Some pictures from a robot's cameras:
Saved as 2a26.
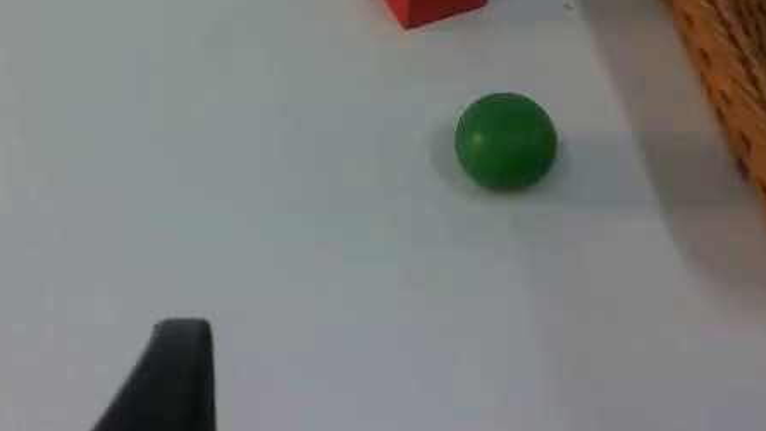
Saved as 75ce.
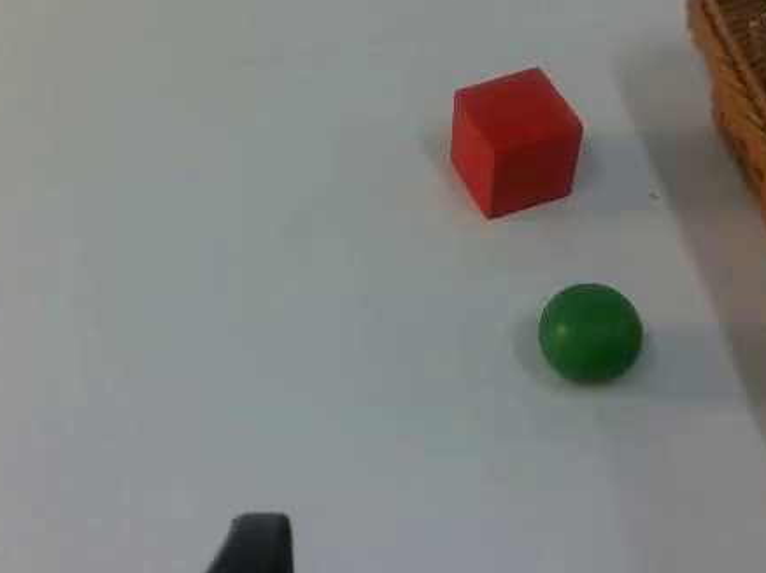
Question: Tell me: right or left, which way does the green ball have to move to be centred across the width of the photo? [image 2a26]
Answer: left

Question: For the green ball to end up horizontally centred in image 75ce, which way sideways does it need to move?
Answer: left

